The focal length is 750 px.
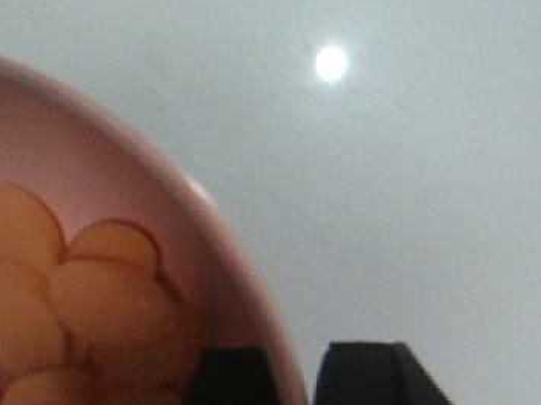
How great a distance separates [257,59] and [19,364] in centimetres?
22.7

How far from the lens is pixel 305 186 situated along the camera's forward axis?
0.335m

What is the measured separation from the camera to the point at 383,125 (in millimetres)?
341

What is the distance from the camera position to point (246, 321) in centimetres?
14.2

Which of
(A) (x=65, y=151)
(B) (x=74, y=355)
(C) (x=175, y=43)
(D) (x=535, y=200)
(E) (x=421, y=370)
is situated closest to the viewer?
(E) (x=421, y=370)

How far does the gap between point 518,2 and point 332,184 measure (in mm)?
126

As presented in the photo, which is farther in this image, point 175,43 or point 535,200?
point 175,43

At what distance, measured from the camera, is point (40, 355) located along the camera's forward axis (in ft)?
0.512

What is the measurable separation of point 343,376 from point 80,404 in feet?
0.236

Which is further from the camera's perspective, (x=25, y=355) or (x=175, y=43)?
(x=175, y=43)

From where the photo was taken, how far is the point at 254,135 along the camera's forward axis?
344 mm

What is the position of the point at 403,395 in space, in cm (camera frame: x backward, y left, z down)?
(-10.4, -1.8, 2.6)

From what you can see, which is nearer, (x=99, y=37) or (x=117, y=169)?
(x=117, y=169)

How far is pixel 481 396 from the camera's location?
0.302 metres

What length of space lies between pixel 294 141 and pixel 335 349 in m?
0.230

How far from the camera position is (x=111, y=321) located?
0.150 m

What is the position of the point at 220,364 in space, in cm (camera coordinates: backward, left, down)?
(-11.2, 0.7, 2.4)

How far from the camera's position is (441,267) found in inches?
12.56

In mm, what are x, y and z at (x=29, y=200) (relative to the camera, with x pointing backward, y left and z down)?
(-146, 46, 0)

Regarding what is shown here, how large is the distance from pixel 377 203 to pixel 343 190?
0.016 m

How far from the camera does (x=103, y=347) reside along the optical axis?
0.154 m

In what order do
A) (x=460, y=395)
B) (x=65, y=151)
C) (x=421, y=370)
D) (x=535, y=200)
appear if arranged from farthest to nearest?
(x=535, y=200), (x=460, y=395), (x=65, y=151), (x=421, y=370)

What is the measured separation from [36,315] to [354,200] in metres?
0.198
